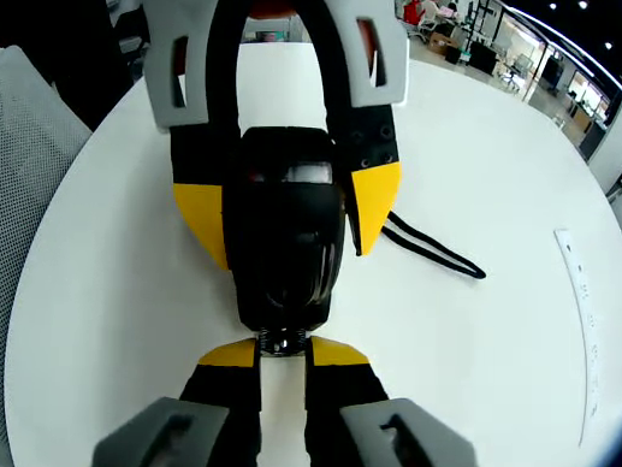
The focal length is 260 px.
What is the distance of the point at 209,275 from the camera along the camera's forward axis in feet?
0.48

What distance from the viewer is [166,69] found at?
2.59 inches

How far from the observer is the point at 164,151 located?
20.1cm

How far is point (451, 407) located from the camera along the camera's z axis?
4.52 inches

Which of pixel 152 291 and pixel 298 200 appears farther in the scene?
pixel 152 291

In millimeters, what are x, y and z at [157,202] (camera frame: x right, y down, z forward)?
(-118, -23, 170)

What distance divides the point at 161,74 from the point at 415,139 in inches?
9.91

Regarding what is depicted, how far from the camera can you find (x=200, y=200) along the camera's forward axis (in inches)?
3.71

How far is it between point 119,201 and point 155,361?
5.28 inches

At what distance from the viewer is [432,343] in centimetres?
13.8

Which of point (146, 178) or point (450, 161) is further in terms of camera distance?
point (450, 161)

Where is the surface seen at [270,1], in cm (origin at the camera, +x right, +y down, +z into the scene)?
(-1.4, -9.9, 7.4)

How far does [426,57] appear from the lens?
9.175 feet

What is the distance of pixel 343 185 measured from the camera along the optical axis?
0.359 feet

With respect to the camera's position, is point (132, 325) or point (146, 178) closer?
point (132, 325)

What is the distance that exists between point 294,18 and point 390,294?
0.97 m

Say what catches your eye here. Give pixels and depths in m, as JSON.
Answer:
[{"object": "black hard-shelled tape measure", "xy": [284, 225], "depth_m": 0.090}]

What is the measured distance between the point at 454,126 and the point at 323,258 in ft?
1.00
